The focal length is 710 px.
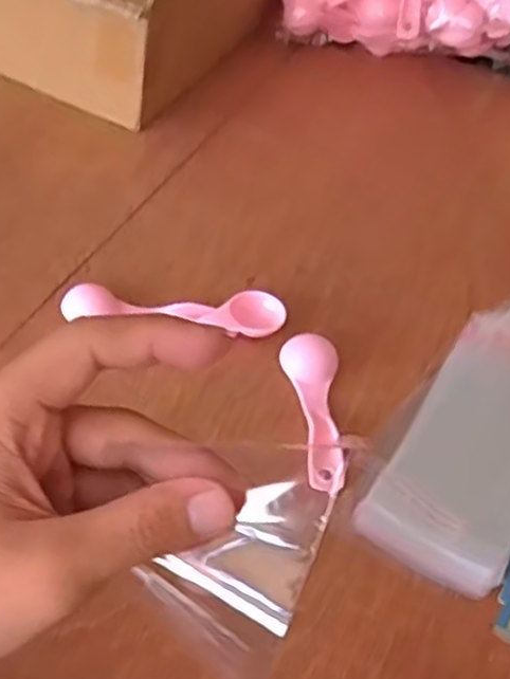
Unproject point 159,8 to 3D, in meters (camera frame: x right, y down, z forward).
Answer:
(-0.076, -0.240, 0.582)

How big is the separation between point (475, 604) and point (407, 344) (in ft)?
0.611

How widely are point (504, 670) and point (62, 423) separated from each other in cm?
26.0

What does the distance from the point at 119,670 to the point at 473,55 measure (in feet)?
2.264

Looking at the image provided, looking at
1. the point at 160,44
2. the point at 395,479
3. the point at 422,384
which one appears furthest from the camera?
the point at 160,44

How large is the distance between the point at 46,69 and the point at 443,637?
56.8 centimetres

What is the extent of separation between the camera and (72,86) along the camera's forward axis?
2.166ft

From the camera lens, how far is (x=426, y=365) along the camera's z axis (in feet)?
1.586

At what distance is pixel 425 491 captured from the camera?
40.3cm

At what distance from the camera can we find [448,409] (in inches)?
17.85

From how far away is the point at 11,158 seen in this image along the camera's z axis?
578 millimetres

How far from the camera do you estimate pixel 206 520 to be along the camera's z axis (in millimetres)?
201

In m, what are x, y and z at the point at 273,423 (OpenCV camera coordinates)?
(0.010, 0.051, 0.429)

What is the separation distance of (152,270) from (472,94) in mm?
413

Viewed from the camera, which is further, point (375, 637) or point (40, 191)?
point (40, 191)

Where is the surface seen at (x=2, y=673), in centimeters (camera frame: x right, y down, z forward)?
(-11.3, 15.0, 28.9)

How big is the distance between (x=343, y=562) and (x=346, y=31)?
567 mm

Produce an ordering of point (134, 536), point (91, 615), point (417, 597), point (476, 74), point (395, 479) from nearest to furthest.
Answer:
point (134, 536) < point (91, 615) < point (417, 597) < point (395, 479) < point (476, 74)

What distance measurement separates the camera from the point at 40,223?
0.525 m

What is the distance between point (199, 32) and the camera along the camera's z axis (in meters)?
0.666

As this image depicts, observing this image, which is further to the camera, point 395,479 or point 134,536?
point 395,479

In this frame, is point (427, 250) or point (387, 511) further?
point (427, 250)

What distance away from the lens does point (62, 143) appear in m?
0.602
